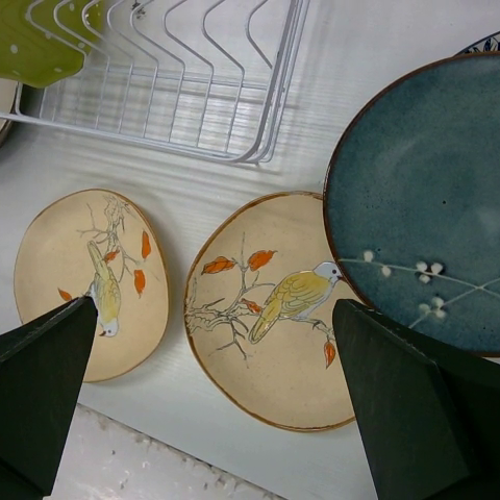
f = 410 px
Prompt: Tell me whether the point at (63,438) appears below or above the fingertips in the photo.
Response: Below

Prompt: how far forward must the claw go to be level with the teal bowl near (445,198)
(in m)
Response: 0.146 metres

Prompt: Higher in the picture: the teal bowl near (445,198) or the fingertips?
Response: The teal bowl near (445,198)

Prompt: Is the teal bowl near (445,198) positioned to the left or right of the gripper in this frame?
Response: Right

